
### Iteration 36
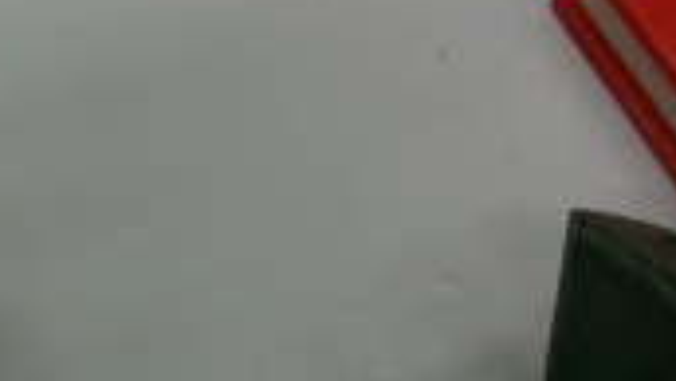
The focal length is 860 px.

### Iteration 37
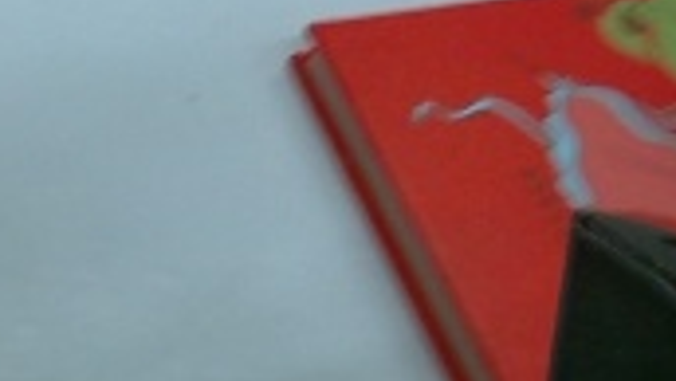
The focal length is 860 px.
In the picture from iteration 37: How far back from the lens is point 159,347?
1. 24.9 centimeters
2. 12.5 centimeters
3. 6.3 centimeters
2.
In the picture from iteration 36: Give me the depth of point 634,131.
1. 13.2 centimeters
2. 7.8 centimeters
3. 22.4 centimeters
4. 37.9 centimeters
1.
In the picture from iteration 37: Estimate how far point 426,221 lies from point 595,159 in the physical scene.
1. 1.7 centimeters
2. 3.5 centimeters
2.
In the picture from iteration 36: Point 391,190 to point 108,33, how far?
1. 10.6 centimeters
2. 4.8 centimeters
2.
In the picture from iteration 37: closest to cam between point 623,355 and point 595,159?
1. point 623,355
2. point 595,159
1.
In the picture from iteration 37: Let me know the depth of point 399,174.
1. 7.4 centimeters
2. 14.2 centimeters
2.
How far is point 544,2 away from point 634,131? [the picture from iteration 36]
2.6 centimeters
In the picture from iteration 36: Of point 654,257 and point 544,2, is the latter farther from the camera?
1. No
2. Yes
2.
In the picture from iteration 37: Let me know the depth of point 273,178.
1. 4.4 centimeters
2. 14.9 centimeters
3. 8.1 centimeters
2.
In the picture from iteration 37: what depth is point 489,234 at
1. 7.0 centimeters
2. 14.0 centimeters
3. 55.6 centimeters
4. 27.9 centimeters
2.
